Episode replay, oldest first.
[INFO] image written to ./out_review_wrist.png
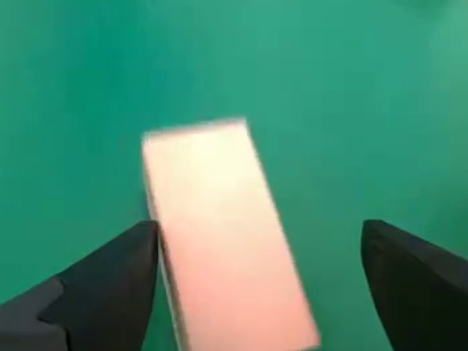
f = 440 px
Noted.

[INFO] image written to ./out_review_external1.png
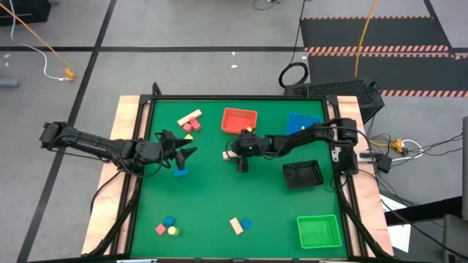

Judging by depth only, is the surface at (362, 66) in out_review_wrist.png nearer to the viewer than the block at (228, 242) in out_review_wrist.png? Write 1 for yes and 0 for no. 0
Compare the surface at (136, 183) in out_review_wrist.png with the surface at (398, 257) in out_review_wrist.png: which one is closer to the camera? the surface at (398, 257) in out_review_wrist.png
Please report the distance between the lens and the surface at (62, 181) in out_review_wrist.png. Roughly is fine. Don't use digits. thirteen centimetres
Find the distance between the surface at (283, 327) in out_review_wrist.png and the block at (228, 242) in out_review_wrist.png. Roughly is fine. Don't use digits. two centimetres
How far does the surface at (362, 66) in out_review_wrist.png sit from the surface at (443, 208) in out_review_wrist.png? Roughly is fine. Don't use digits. six centimetres
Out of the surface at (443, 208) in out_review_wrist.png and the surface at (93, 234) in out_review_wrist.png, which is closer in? the surface at (93, 234) in out_review_wrist.png
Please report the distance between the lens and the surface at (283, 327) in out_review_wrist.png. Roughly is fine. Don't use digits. nine centimetres
